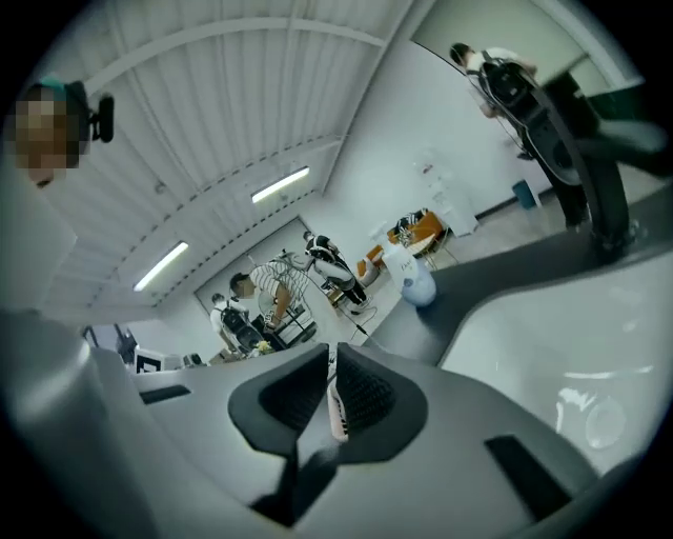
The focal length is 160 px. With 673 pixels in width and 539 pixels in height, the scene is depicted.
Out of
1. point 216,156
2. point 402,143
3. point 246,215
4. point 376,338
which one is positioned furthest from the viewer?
point 246,215

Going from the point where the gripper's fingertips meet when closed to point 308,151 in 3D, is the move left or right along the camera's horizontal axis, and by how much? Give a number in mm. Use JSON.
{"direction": "left", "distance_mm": 496}

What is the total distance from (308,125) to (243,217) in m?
2.257

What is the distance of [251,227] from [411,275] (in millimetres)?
4307

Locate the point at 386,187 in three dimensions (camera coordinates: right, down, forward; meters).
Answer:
(1.027, -1.633, 2.977)

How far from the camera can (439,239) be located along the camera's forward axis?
2.609 m

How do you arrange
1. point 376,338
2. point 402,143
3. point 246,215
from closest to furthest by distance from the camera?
1. point 376,338
2. point 402,143
3. point 246,215

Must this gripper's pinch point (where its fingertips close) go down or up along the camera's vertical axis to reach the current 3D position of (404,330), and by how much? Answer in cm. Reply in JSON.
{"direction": "down", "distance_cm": 6.2}

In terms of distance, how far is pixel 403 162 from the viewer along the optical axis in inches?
92.72

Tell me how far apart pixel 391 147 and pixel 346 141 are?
3.489 feet

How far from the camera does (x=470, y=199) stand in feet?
6.294

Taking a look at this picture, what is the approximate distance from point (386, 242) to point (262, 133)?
256.1 centimetres

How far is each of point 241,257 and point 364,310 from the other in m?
3.302

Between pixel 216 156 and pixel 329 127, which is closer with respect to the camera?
pixel 216 156

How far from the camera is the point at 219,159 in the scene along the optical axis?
1.560 m

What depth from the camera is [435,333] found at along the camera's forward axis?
0.206 metres

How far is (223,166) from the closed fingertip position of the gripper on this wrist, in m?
2.680

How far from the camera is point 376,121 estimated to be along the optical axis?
6.873 feet

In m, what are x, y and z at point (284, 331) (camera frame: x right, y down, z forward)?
(-1.166, 1.430, 3.314)

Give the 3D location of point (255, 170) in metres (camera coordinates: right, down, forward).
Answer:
(-1.283, -1.532, 2.103)

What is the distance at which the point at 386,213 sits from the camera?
343.3cm

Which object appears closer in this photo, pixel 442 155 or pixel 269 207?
pixel 442 155

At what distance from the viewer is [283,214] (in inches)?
161.65

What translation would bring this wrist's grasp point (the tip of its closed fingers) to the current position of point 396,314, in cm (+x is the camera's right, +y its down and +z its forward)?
(13.9, 4.9, 21.9)

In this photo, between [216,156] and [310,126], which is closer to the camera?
[216,156]

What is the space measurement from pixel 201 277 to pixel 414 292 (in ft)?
14.919

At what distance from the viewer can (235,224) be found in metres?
3.079
